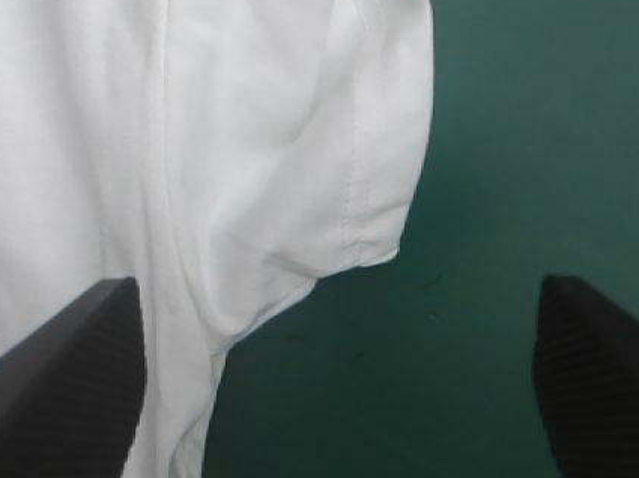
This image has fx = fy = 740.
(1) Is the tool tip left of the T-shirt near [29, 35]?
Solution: Nope
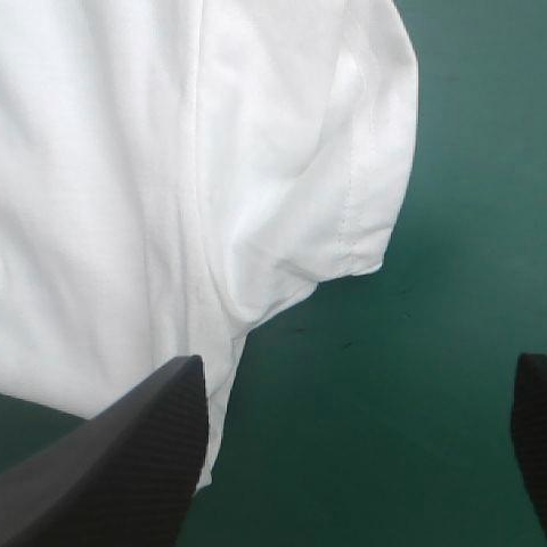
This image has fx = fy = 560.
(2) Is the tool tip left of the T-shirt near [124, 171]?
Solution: Nope
